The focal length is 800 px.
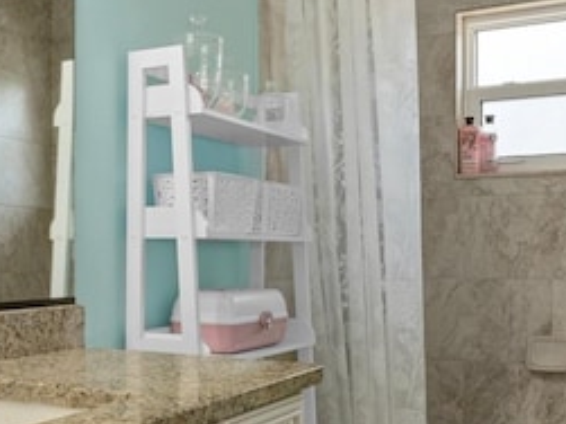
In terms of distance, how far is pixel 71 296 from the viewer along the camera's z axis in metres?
1.74

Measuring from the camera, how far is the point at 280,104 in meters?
2.34

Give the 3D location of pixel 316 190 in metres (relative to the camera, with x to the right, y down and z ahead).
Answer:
(0.10, -0.06, 2.51)

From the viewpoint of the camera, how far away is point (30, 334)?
1600 millimetres

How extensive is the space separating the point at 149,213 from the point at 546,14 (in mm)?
2014

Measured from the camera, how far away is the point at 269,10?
2703 millimetres

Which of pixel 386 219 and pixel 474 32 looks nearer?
pixel 386 219

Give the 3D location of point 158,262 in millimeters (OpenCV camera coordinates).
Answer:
(-327, 133, 2079)

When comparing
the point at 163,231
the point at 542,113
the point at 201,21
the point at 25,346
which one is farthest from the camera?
the point at 542,113

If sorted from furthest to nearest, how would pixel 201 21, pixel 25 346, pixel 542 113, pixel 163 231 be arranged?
pixel 542 113, pixel 201 21, pixel 163 231, pixel 25 346

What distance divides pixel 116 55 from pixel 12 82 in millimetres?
371

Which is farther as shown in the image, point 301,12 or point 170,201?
point 301,12

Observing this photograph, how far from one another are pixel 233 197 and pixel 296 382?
0.70 meters

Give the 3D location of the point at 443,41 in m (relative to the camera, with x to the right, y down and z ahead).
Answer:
(0.64, -0.68, 3.32)

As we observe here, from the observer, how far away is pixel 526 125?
3.24m

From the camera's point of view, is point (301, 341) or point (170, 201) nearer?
point (170, 201)

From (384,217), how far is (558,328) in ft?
3.57

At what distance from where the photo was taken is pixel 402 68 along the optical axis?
2400 millimetres

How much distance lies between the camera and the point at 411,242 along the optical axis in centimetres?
239

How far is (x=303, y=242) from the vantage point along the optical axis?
2.35 m

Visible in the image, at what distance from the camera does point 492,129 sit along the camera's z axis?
327cm

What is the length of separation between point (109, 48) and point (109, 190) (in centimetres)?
34

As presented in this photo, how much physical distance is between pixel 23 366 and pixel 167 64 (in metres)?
0.80
